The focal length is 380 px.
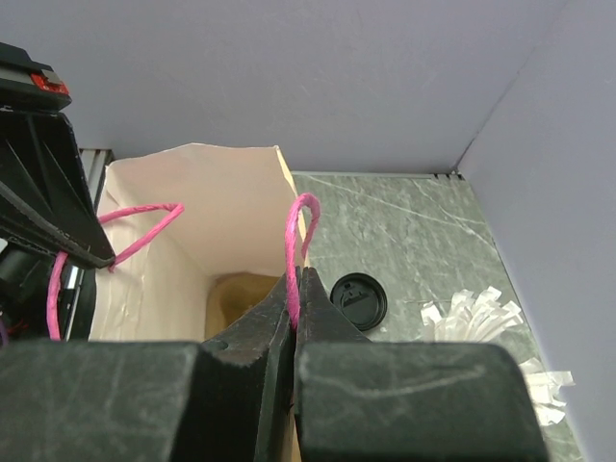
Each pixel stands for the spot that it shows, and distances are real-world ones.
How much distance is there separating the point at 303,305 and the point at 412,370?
7.2 cm

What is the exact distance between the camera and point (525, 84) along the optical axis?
0.656 m

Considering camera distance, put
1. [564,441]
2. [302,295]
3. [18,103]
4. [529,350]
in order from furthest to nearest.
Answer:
[529,350] > [564,441] > [18,103] > [302,295]

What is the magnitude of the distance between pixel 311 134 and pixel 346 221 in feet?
0.598

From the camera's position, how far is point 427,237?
73.6cm

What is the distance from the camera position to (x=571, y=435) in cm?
57.5

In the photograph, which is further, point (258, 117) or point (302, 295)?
point (258, 117)

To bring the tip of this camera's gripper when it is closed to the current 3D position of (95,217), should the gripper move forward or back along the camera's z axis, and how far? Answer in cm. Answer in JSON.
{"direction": "forward", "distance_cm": 5.4}

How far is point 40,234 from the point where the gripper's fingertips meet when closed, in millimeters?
126

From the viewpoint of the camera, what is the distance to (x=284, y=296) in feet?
0.363

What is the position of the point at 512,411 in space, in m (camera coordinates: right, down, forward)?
(0.016, 0.015, 0.030)

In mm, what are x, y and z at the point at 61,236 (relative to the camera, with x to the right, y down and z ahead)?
(-121, 4, 179)

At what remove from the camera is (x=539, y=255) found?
0.647 m

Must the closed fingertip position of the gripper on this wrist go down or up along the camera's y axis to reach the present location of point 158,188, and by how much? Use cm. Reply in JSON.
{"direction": "up", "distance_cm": 4.5}

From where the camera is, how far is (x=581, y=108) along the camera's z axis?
1.816 feet

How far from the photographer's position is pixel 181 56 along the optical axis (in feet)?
1.847

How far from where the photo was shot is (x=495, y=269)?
72.1cm

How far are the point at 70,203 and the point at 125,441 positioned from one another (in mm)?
199

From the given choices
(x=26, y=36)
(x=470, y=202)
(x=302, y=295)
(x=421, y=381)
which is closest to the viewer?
(x=421, y=381)

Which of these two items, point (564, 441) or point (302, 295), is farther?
point (564, 441)

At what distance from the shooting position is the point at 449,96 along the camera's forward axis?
27.28 inches

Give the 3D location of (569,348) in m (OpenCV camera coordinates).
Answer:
(0.403, 0.190, 0.594)

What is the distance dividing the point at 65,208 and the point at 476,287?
668mm

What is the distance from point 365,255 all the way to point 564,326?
34.0cm

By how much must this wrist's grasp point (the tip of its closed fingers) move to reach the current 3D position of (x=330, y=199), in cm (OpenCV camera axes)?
(3.5, -7.6, 59.5)

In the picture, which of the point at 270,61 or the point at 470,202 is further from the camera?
the point at 470,202

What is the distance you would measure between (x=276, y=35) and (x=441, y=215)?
1.516 feet
